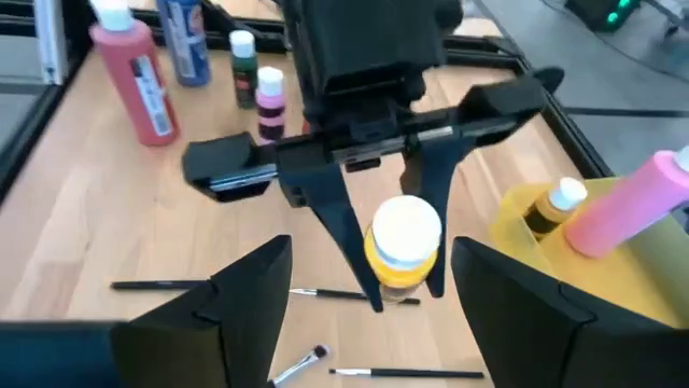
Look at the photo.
To bring the tall pink bottle at [644, 195] and the gripper together by moving only the tall pink bottle at [644, 195], which way should it go in the camera view: left or right?
a: left
b: right
Answer:
a
From the camera's view, is the claim 'the tall pink bottle at [644, 195] is not right of the yellow paint bottle at [405, 230]' mistaken?
a: no
b: yes
Answer:
b
Sweeping a sheet leftward across the whole view, which ends up covered first: the yellow paint bottle at [405, 230] or the small yellow black-banded bottle at [553, 206]?
a: the yellow paint bottle
b: the small yellow black-banded bottle
Answer:
b
